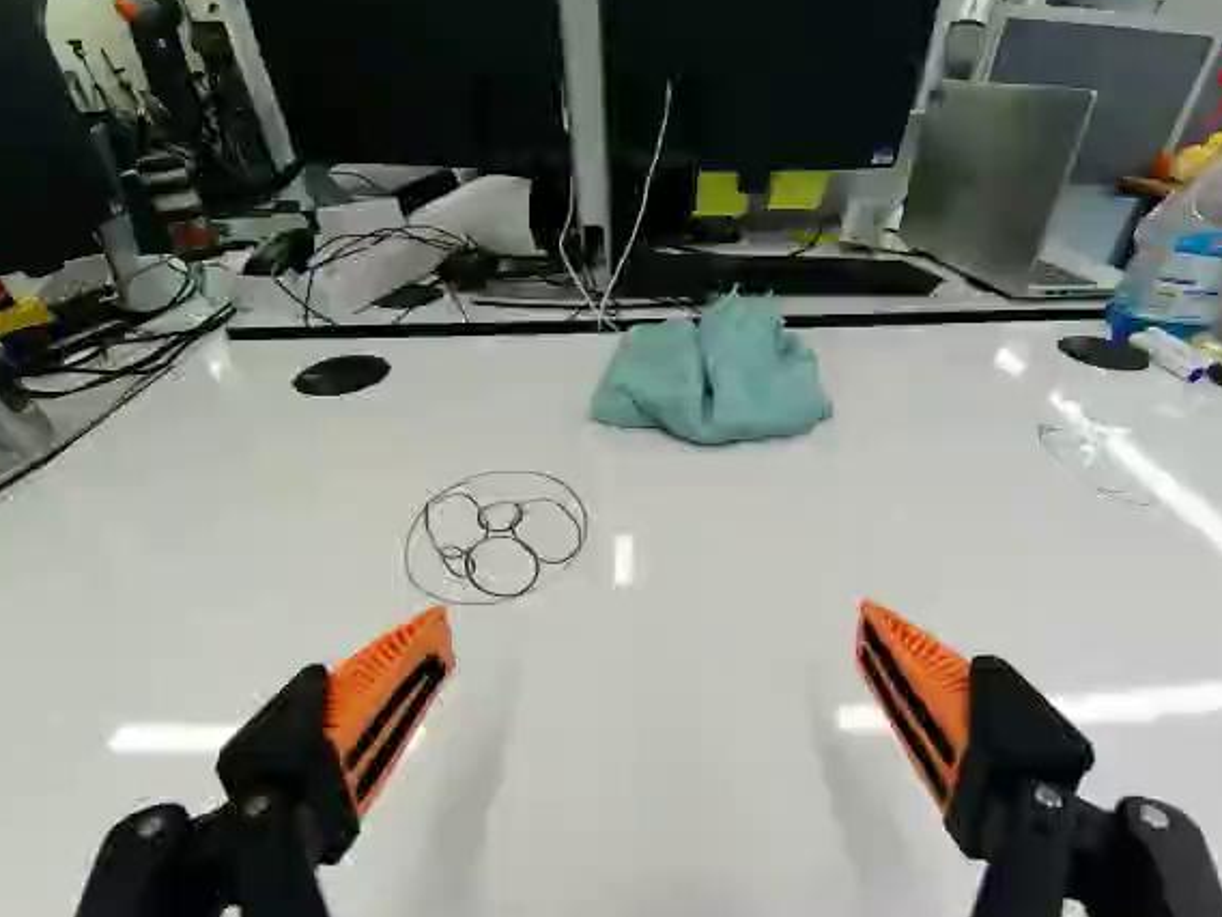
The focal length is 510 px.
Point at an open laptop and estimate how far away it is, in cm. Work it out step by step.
Location: (999, 175)
Endpoints: (1002, 85), (1002, 293)
Size in pixels = 293 - 85 = 208 px
Actual size ≈ 24.9 cm
Distance = focal length × actual size / size in pixels = 510 × 24.9 / 208 = 61.1 cm
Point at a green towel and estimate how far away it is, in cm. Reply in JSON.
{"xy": [715, 373], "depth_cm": 45.9}
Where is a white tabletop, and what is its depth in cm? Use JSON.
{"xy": [655, 853], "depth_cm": 19.9}
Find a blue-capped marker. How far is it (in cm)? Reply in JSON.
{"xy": [1167, 351], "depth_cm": 54.6}
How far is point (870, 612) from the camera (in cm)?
17.0
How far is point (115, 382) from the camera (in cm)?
56.3
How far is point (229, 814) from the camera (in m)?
0.101
